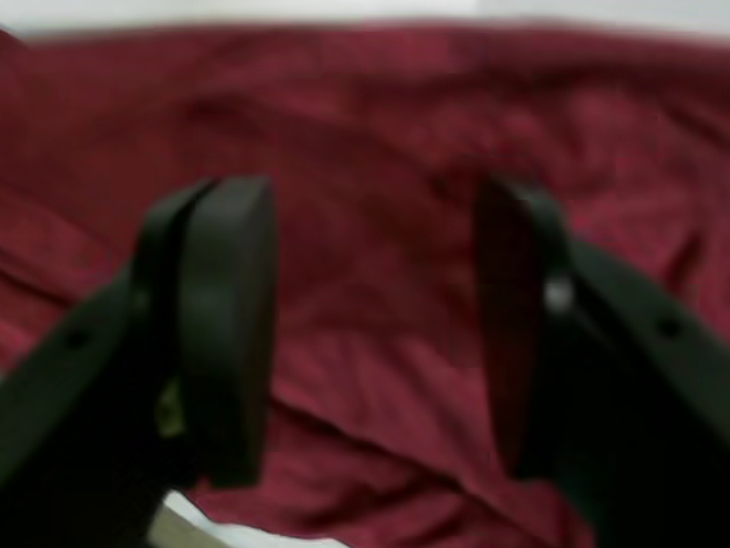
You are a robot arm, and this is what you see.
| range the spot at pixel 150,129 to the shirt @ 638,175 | 14.8 cm |
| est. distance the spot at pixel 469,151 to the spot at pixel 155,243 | 12.2 cm |
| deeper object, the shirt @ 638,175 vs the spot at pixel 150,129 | the spot at pixel 150,129 |
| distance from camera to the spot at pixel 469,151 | 19.4 cm |
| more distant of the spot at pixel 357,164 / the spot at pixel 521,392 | the spot at pixel 357,164 |
